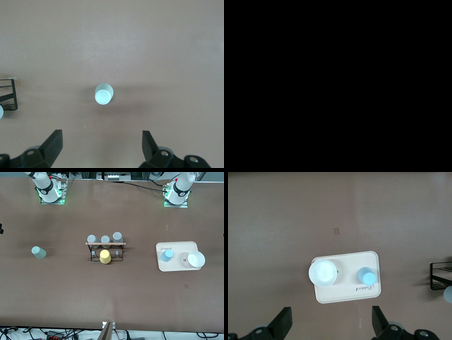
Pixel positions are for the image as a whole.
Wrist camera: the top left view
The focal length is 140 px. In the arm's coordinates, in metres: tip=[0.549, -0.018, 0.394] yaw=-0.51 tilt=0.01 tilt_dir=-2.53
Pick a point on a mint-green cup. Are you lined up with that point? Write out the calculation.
Mint-green cup: pixel (104, 95)
Going straight down, the gripper lands at: (109, 87)
Gap right in the image: about -0.019 m
Gap up in the image: about -0.017 m
Image right, in the arm's axes = (cos(yaw), sin(yaw)) = (cos(-0.51), sin(-0.51)) = (0.873, -0.488)
Image up, in the arm's axes = (-sin(yaw), cos(yaw)) = (0.488, 0.873)
Move = gap right * image right + gap up * image up = -0.019 * (0.873, -0.488) + (-0.017) * (0.488, 0.873) = (-0.025, -0.006) m
New position = tip + move = (0.549, -0.018) + (-0.025, -0.006) = (0.524, -0.024) m
Distance to move = sqrt((-0.025)^2 + (-0.006)^2) = 0.026 m
Lined up (within 0.02 m)? 0.026 >= 0.02, so no
